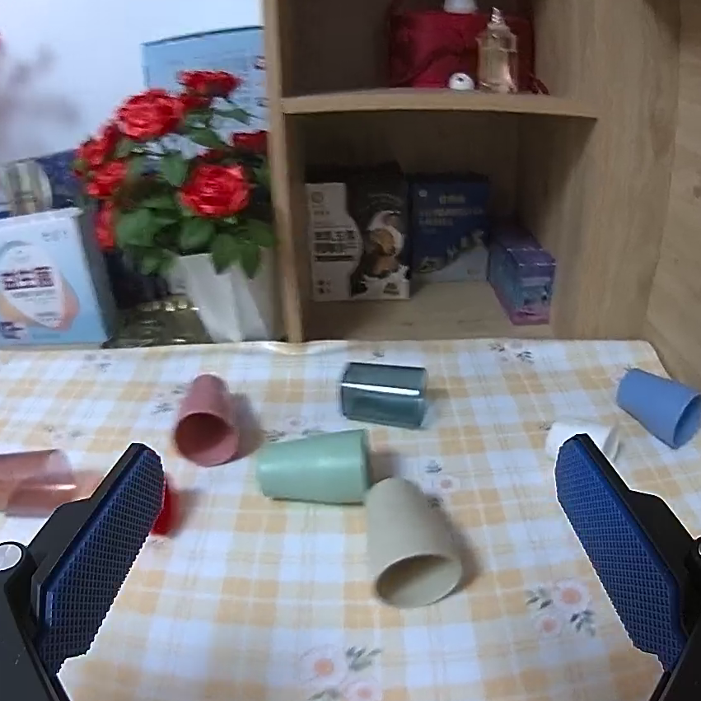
**Question:** If someone said the teal cup at (384, 394) is to the right of the blue cup at (661, 406) in this photo, would they be right?
A) no
B) yes
**Answer:** A

**Question:** Which way would a fan aimed from the worktop at (216, 597) at the beige cup at (414, 544) push the air, right or left as seen by the camera?
A) left
B) right
**Answer:** B

**Question:** Is the blue cup at (661, 406) less or more of a hazard to an arm working on the right side of the view than to one on the left?
A) less
B) more
**Answer:** B

**Question:** Suppose a calibration error shifted a marker from the worktop at (216, 597) to the beige cup at (414, 544). In which direction is the shift, right or left?
A) right
B) left
**Answer:** A

